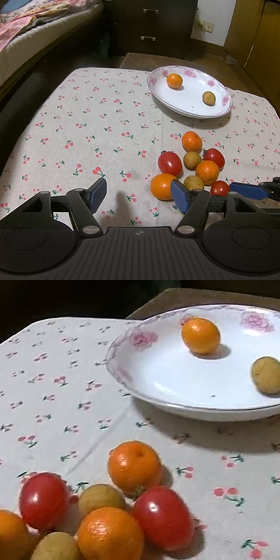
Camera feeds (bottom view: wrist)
How far off is the surface at <198, 356> from whoever took this picture in centimeters?
about 34.7 cm
Pick the farther one: the surface at <154, 456> or the surface at <82, 369>.
the surface at <82, 369>
Tell me if the surface at <207, 460> is nearer to the camera than 40 cm. Reply YES or NO.
YES
How far is the surface at <216, 328> from me, looking through this camera in centimeters?
about 33.7 cm
does the surface at <183, 320> sit closer to the lens than the surface at <170, 425> does
Reply YES or NO.
NO
